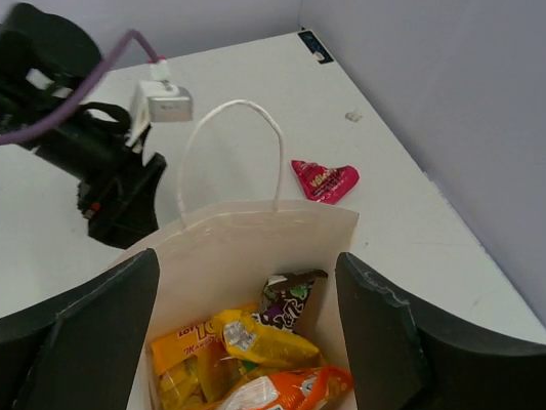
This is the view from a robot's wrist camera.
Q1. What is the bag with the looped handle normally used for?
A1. It is used for holding and carrying things.

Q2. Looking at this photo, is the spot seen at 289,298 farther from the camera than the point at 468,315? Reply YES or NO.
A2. NO

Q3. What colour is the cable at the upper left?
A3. Purple

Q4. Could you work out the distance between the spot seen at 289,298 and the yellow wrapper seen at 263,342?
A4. 0.058 m

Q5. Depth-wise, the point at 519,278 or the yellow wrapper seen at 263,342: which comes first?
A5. the yellow wrapper seen at 263,342

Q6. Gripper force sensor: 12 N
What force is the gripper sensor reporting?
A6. The gripper force sensor reports 12 N.

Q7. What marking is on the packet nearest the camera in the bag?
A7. A white patch

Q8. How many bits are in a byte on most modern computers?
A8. Eight bits

